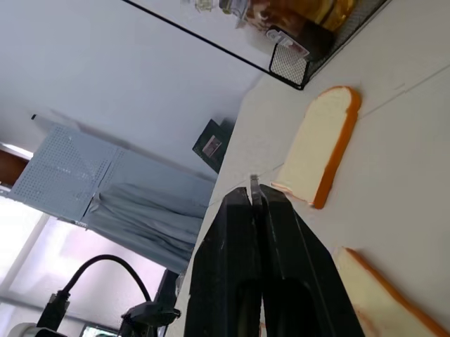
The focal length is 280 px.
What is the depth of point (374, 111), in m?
0.255
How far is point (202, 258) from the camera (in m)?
0.067
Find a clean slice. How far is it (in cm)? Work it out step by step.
Location: (320, 144)
Opposite edges: (296, 197), (349, 87)
Size in the image = sqrt((349 - 296)^2 + (197 - 87)^2) = 122 px
Physical size ≈ 12.9 cm
Depth = focal length * physical size / size in the image = 280 * 12.9 / 122 = 29.6 cm
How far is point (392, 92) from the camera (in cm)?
24.1
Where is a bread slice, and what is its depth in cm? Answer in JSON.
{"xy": [380, 298], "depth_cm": 16.3}
